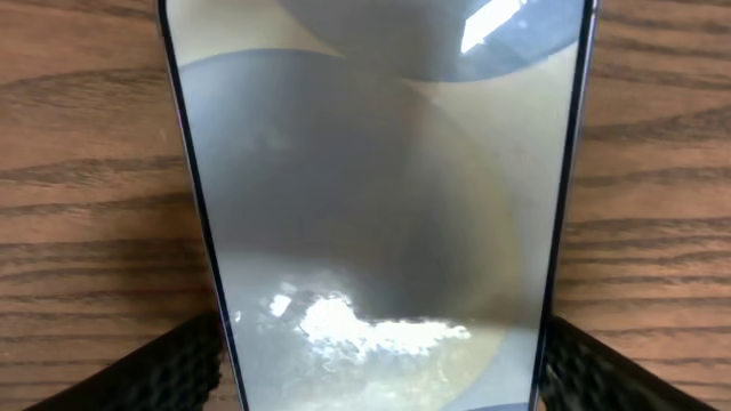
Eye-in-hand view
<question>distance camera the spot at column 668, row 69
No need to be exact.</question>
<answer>7 centimetres</answer>
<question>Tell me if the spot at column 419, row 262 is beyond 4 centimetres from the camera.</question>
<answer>yes</answer>
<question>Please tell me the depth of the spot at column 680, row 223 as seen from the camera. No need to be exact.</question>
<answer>9 centimetres</answer>
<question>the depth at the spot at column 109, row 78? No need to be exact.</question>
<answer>7 centimetres</answer>
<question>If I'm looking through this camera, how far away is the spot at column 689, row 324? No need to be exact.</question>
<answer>10 centimetres</answer>
